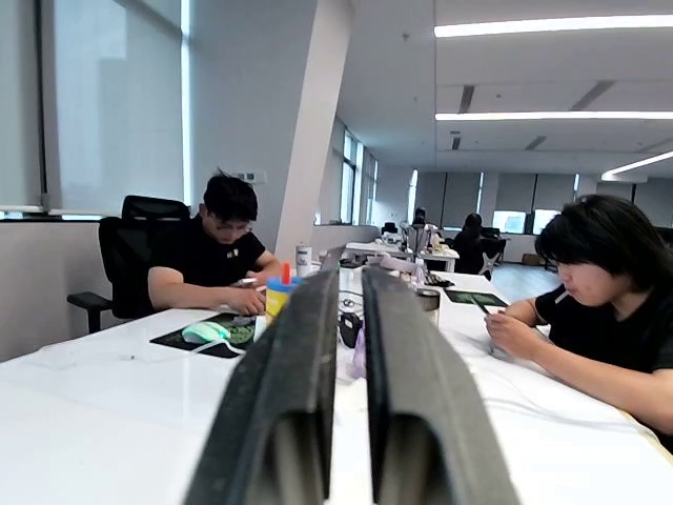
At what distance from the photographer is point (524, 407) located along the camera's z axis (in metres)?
0.589

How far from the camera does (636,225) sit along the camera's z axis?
0.682 metres

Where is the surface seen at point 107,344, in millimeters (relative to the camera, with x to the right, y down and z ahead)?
(-532, 174, 732)

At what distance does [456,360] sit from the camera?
0.063 meters

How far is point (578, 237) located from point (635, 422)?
1.250 ft

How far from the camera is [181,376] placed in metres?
0.621

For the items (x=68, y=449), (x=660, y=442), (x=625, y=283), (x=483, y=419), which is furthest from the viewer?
(x=625, y=283)

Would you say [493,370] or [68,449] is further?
[493,370]

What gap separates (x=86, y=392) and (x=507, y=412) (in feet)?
2.380

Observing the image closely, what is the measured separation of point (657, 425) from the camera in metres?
0.548

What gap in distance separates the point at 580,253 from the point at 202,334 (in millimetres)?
902

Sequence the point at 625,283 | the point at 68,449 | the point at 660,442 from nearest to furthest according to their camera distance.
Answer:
the point at 68,449
the point at 660,442
the point at 625,283

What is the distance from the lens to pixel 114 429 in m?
0.452

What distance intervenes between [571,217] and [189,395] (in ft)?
2.913

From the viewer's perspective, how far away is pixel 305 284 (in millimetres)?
83

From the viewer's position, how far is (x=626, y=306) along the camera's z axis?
0.729 meters

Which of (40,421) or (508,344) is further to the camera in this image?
(508,344)

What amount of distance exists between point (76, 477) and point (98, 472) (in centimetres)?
2.2

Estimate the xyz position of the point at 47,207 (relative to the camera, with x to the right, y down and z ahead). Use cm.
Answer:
(-147.6, -30.6, 160.3)

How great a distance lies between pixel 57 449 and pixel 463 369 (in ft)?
1.833

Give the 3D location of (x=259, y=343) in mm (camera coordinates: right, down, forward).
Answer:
(-17, 16, 67)

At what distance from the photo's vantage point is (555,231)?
2.511ft

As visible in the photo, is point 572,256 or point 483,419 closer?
point 483,419
